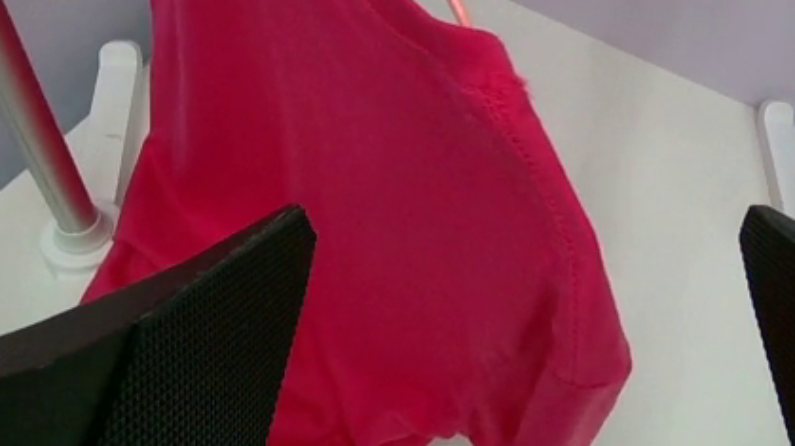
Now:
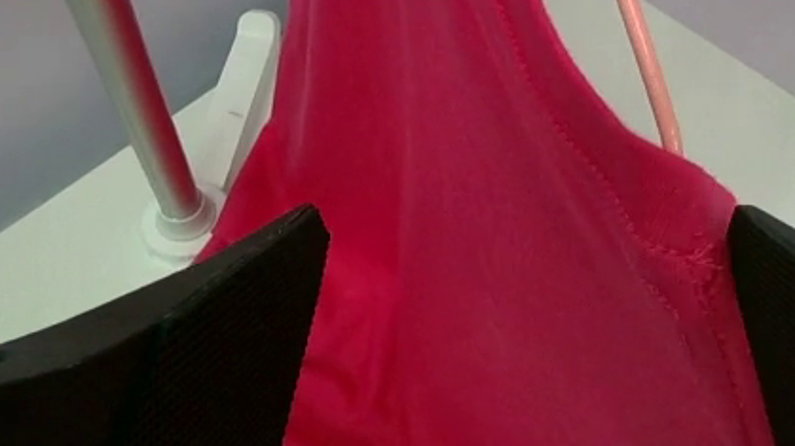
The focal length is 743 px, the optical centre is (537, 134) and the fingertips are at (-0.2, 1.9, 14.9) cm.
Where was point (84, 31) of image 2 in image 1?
out of view
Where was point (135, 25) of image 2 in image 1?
[23, 51]
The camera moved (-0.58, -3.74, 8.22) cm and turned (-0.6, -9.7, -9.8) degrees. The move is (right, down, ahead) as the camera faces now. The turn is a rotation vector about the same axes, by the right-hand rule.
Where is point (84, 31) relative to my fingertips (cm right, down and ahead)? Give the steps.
In image 1: out of view, so can't triangulate
Depth by eye ≈ 31.1 cm
Right of the camera ≈ -19.2 cm
Down from the camera ≈ -4.4 cm
From the fingertips = (right, down, depth) - fingertips = (-19.2, -4.4, 31.1) - (-0.2, 1.9, 14.9) = (-19.0, -6.3, 16.2) cm
Would the fingertips close on that exact spot? no
